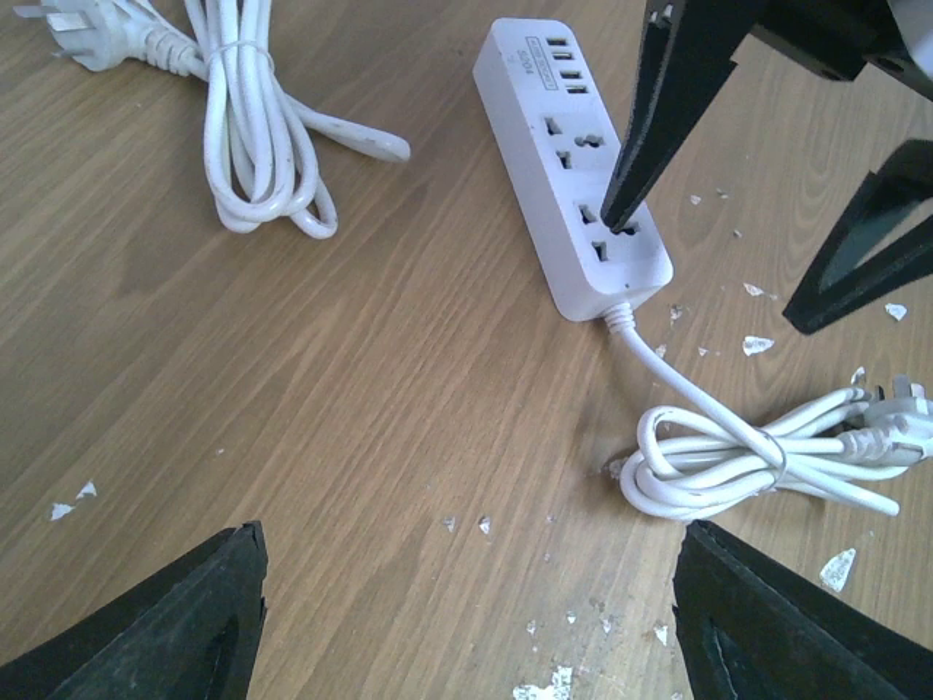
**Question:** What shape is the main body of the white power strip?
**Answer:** A long rectangular block

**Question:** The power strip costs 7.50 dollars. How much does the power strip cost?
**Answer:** The power strip costs 7.50 dollars.

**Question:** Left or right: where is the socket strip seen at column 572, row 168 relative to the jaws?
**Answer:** right

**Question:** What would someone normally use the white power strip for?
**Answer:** It is used to supply power to several electrical devices at once.

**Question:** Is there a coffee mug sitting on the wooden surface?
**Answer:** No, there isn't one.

